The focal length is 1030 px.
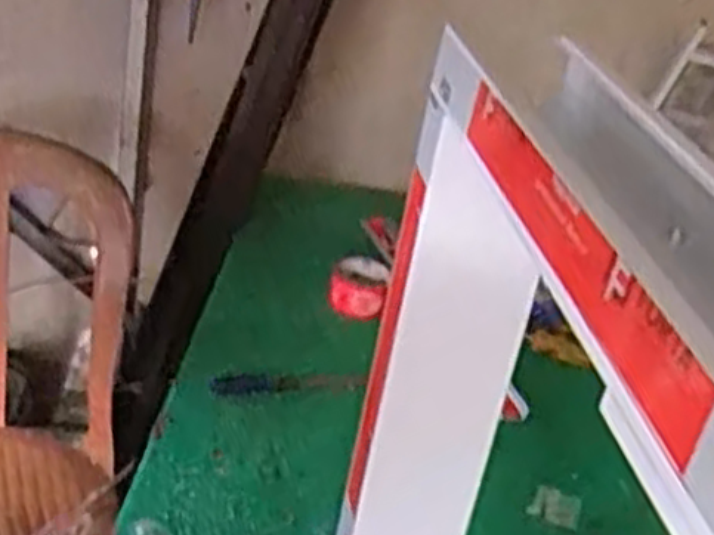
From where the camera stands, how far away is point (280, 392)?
1168mm

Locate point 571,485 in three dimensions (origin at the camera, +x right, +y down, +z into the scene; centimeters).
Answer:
(23.0, 23.7, 115.9)

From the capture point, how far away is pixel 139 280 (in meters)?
1.731

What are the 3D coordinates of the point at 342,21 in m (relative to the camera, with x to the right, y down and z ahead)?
(-0.025, -0.380, 1.592)

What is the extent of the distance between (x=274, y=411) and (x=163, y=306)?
1.974ft

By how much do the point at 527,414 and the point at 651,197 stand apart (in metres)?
0.778

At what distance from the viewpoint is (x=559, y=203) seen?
0.393m

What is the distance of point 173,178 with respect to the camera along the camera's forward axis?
6.068 feet

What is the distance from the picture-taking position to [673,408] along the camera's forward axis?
12.14 inches

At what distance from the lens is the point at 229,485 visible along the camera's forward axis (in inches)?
41.56

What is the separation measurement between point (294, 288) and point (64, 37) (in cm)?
56.3

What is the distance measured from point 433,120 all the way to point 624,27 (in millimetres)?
1246

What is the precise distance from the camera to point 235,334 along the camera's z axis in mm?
1433

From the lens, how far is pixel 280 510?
1041 mm

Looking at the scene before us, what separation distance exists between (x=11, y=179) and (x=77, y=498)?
404 mm

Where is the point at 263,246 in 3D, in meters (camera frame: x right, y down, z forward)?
(-0.135, -0.031, 1.472)

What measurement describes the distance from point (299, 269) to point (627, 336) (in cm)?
113.9

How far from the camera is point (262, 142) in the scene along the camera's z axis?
1.651 meters
